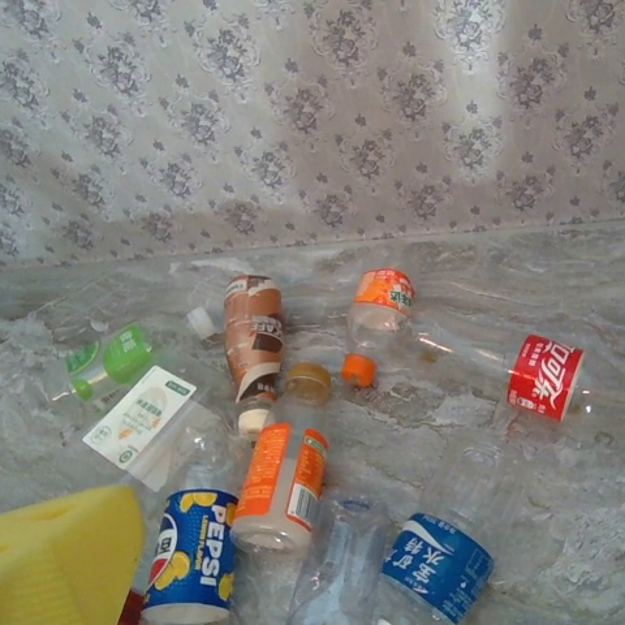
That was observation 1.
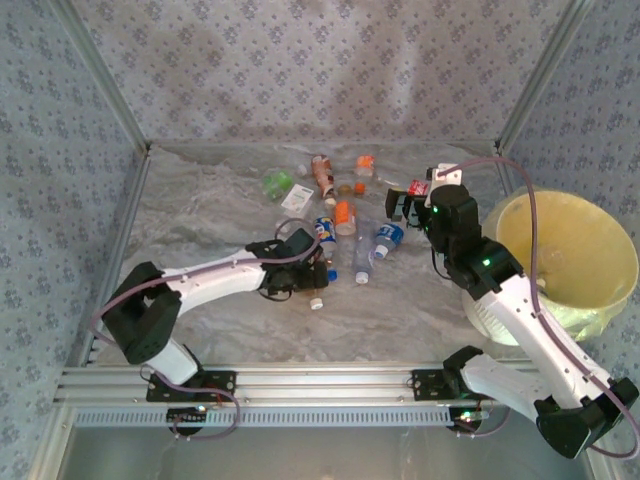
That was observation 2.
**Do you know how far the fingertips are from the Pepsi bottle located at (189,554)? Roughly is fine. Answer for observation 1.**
Roughly 12 inches.

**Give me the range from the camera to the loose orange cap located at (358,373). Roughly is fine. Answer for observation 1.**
Roughly 18 inches.

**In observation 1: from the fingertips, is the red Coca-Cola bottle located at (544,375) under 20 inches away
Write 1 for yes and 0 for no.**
1

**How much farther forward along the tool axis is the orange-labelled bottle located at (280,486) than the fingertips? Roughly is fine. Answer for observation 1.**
Roughly 8 inches.

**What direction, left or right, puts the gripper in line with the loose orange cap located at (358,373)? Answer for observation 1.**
Left.

